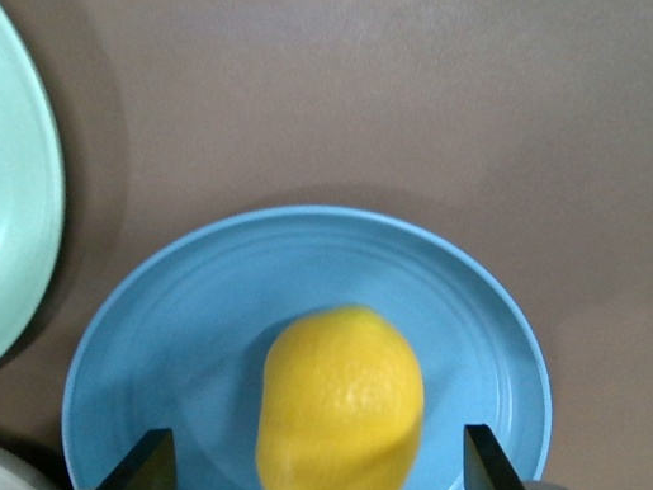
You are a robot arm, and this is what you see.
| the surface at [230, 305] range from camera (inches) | 8.2 |
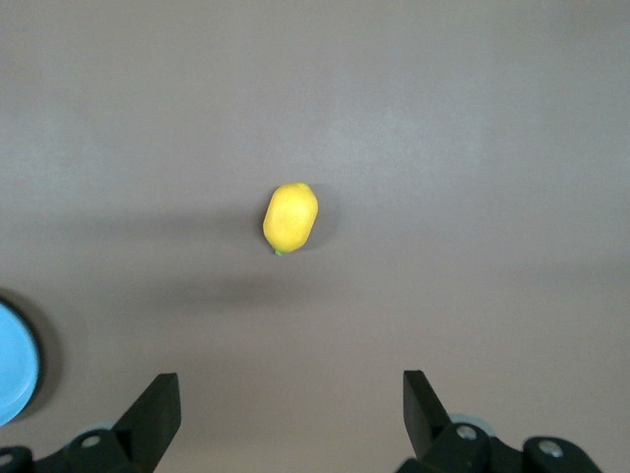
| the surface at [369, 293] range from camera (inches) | 20.3 |
